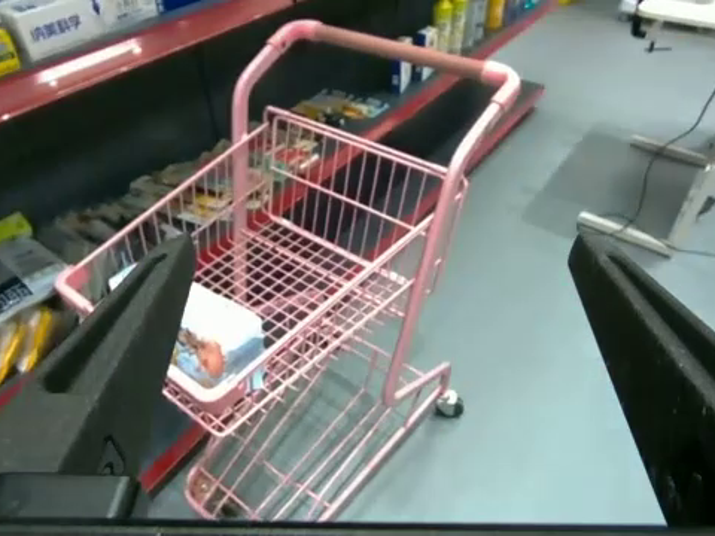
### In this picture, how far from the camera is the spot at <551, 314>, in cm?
About 151 cm.

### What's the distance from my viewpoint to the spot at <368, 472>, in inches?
About 41 in.

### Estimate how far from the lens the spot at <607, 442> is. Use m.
About 1.23 m.

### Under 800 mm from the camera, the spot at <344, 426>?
No.

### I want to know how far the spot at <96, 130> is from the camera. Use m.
About 0.98 m.

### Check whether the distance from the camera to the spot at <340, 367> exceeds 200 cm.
No.

